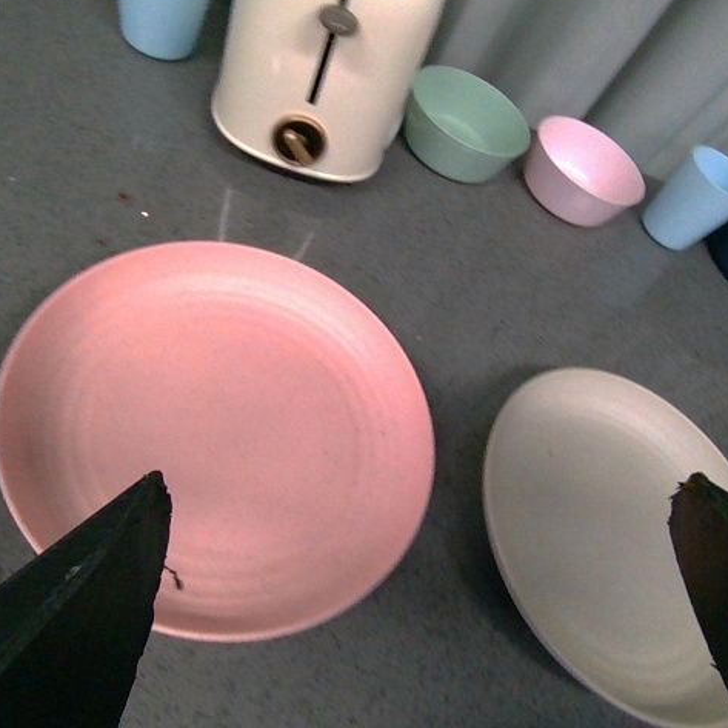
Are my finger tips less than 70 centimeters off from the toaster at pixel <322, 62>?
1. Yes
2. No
1
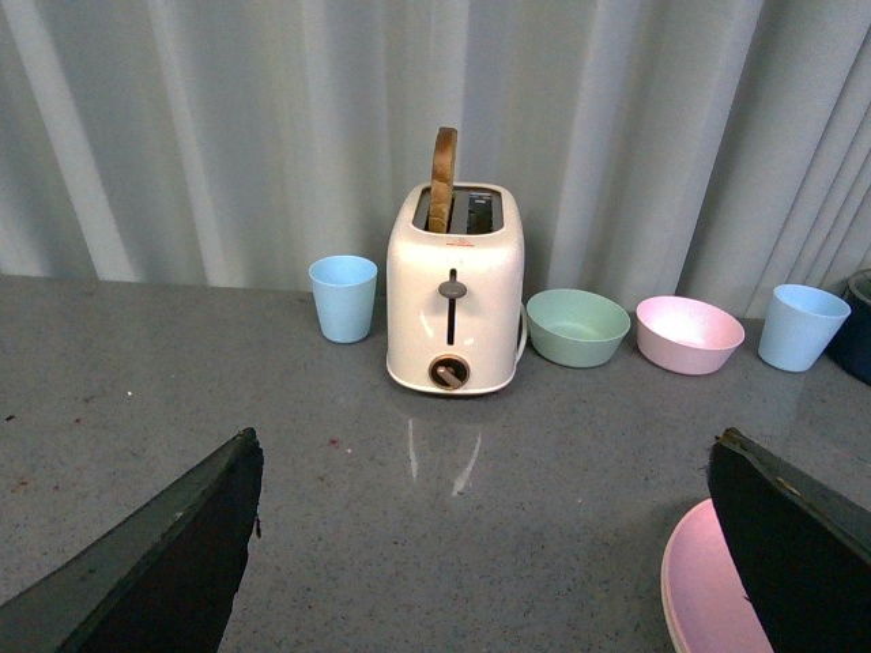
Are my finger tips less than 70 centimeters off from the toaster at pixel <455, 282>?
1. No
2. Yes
2
